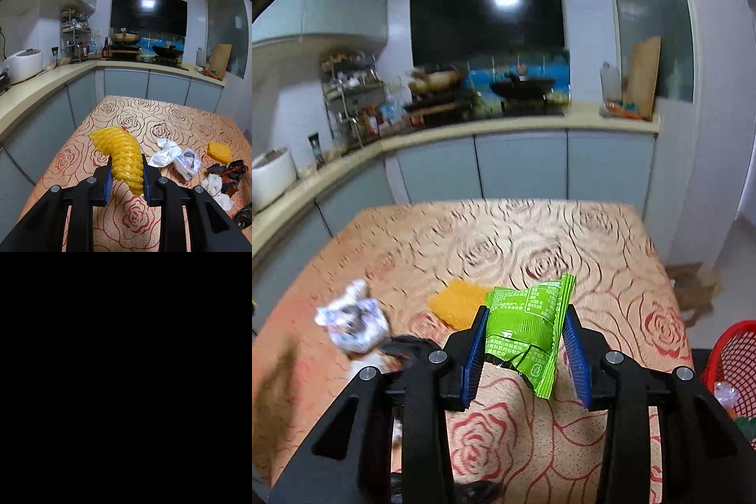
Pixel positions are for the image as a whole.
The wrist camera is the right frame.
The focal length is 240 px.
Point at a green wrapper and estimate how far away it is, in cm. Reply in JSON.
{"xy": [529, 329], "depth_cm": 9.9}
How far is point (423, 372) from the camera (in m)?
0.065
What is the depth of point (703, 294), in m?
0.779
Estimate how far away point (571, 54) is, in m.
0.990
